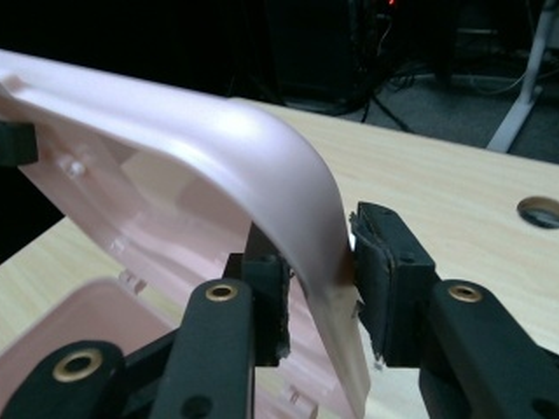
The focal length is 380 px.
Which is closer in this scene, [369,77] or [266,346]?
[266,346]

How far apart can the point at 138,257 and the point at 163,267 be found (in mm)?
19

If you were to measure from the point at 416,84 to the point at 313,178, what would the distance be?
1.964 meters

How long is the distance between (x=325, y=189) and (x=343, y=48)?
163.6cm

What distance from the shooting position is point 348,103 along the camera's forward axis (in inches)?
69.26

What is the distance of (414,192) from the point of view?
1.482ft

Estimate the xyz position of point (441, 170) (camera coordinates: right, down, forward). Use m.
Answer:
(0.203, -0.049, 0.471)

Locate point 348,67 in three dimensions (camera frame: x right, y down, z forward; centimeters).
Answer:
(29.7, -61.3, 162.2)

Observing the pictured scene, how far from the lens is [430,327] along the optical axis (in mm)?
71

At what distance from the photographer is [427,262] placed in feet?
0.242

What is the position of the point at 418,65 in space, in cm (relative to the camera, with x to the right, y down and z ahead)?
(71.5, -74.2, 192.8)

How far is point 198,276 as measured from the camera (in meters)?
0.236

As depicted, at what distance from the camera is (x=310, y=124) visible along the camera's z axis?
604 millimetres

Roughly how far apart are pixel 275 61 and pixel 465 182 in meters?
1.445

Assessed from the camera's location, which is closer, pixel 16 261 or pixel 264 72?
pixel 16 261

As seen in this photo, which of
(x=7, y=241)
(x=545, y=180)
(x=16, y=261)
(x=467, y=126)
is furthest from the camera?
(x=467, y=126)

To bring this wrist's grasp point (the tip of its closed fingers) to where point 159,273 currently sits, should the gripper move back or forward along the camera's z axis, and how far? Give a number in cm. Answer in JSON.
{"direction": "forward", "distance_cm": 13.9}

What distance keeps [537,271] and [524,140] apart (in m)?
1.296

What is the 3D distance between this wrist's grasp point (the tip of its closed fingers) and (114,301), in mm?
225

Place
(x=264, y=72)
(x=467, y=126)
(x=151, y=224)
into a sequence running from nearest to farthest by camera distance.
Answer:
(x=151, y=224), (x=467, y=126), (x=264, y=72)

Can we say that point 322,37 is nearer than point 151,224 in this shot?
No

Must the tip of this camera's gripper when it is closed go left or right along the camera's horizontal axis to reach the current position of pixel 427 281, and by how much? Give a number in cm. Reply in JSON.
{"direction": "right", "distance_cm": 1.7}

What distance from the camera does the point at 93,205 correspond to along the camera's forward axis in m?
0.242

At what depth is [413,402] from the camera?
291 mm

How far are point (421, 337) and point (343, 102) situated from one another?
70.51 inches

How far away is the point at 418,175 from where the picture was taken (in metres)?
0.472

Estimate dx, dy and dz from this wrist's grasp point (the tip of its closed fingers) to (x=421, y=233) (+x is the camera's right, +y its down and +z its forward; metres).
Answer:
(0.142, 0.019, 0.294)
